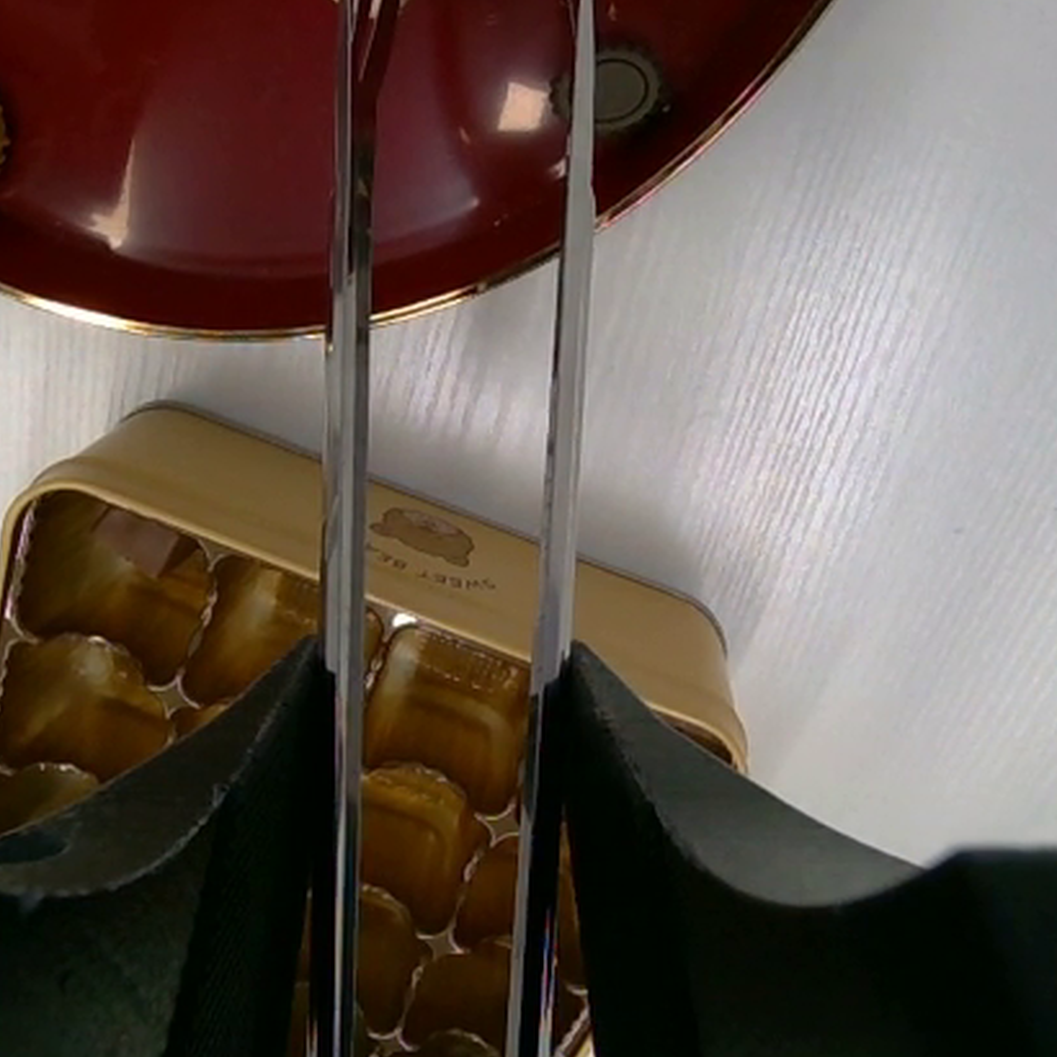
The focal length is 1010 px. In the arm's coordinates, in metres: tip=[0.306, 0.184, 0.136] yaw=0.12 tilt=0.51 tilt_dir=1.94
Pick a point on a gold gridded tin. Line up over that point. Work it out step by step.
Gold gridded tin: at (155, 581)
Spot straight below the gripper: (515, 431)
Gap right in the image ~ -0.087 m
Gap up in the image ~ -0.034 m
Image right, in the arm's axes = (cos(yaw), sin(yaw)) = (cos(0.12), sin(0.12)) = (0.993, 0.120)
Image up, in the arm's axes = (-sin(yaw), cos(yaw)) = (-0.120, 0.993)
Move = gap right * image right + gap up * image up = -0.087 * (0.993, 0.120) + (-0.034) * (-0.120, 0.993) = (-0.082, -0.044) m
New position = tip + move = (0.306, 0.184) + (-0.082, -0.044) = (0.224, 0.140) m
Distance to move = sqrt((-0.082)**2 + (-0.044)**2) = 0.093 m
Lined up before the move (within 0.02 m)? 0.093 >= 0.02, so no
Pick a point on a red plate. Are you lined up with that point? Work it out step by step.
Red plate: at (155, 65)
Spot straight below the gripper: (515, 431)
Gap right in the image ~ -0.084 m
Gap up in the image ~ 0.086 m
Image right, in the arm's axes = (cos(yaw), sin(yaw)) = (cos(0.12), sin(0.12)) = (0.993, 0.120)
Image up, in the arm's axes = (-sin(yaw), cos(yaw)) = (-0.120, 0.993)
Move = gap right * image right + gap up * image up = -0.084 * (0.993, 0.120) + 0.086 * (-0.120, 0.993) = (-0.094, 0.075) m
New position = tip + move = (0.306, 0.184) + (-0.094, 0.075) = (0.212, 0.259) m
Distance to move = sqrt((-0.094)**2 + 0.075**2) = 0.120 m
Lined up (within 0.02 m)? 0.120 >= 0.02, so no
